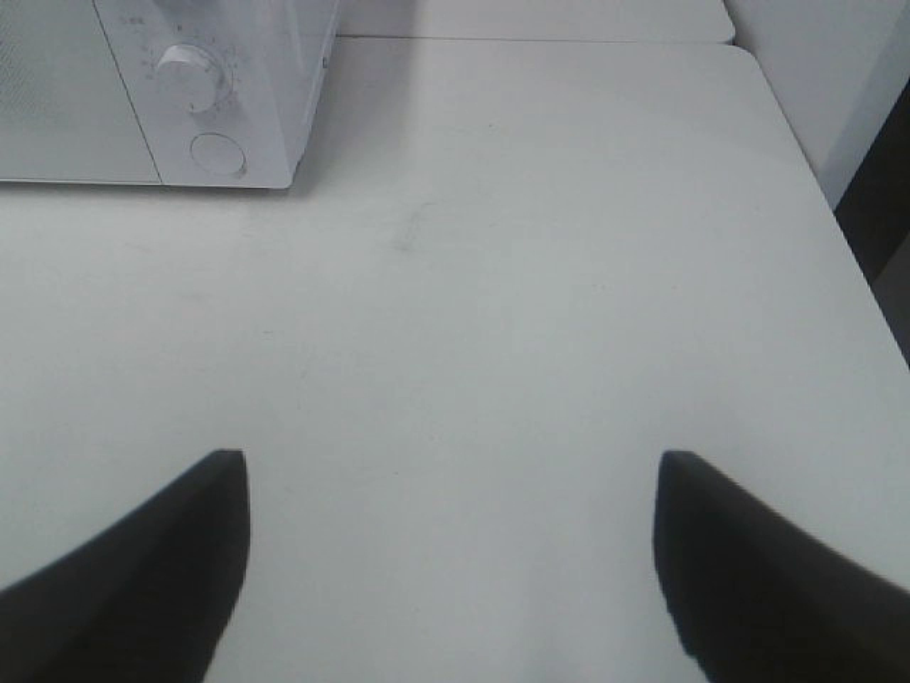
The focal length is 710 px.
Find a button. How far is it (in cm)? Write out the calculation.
Position in the image: (216, 152)
Edge pixels: (191, 155), (243, 155)
Span in pixels = 243 - 191 = 52 px
Actual span ≈ 3.7 cm
Depth = focal length × actual span / span in pixels = 710 × 3.7 / 52 = 50.5 cm
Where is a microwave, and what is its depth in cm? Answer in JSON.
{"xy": [124, 91], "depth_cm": 45.6}
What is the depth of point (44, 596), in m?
0.073
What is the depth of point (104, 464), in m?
0.384
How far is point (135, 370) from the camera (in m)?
0.425
